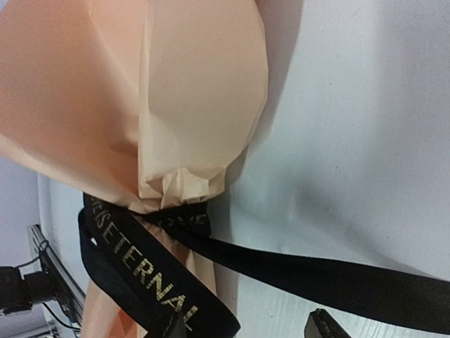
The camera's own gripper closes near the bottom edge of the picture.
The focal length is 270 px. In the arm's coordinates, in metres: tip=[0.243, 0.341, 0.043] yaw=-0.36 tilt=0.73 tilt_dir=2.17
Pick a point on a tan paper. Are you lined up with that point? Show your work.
Tan paper: at (92, 74)
Where the gripper would land if lowered straight down: (302, 281)
Gap right in the picture: about -0.070 m
Gap up in the picture: about 0.105 m
Picture right, in the arm's axes = (cos(yaw), sin(yaw)) = (cos(-0.36), sin(-0.36)) = (0.936, -0.352)
Picture up, in the arm's axes = (-sin(yaw), cos(yaw)) = (0.352, 0.936)
Move = gap right * picture right + gap up * picture up = -0.070 * (0.936, -0.352) + 0.105 * (0.352, 0.936) = (-0.029, 0.123) m
Target = tip + move = (0.243, 0.341) + (-0.029, 0.123) = (0.214, 0.464) m
Distance to move = sqrt((-0.029)^2 + 0.123^2) = 0.126 m
Lined up (within 0.02 m)? 0.126 >= 0.02, so no
